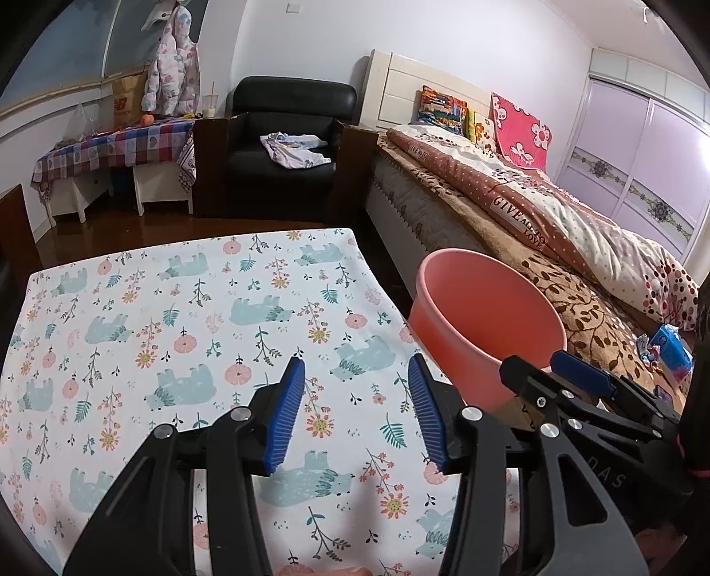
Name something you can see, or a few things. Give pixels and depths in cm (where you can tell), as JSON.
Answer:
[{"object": "blue packet", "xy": [670, 350]}, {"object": "black armchair", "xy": [284, 146], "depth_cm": 117.1}, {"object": "bin", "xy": [488, 319], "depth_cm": 41.5}, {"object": "bare cloth", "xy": [178, 310], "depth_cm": 23.7}, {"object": "checked side table", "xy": [111, 146]}]

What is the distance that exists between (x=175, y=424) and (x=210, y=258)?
208 mm

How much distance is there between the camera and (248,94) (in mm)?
1276

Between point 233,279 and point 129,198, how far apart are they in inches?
72.34

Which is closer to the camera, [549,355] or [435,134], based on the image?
[549,355]

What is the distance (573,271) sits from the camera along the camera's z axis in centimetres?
47.9

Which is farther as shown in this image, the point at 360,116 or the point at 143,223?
the point at 360,116

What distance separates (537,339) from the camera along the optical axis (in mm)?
334

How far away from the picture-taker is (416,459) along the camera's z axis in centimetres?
17.9

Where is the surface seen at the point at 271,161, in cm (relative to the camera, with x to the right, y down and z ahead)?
(-39.9, -61.5, 113.9)

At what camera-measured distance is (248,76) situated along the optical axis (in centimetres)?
128.6

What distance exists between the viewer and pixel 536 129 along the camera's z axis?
5.713ft

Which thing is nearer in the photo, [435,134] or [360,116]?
[435,134]

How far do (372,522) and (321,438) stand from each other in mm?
75

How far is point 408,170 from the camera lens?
0.940 meters

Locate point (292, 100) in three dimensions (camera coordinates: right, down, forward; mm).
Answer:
(-393, -1191, 1354)

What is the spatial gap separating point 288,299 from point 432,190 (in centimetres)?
67.5

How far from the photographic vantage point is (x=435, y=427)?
0.078 meters
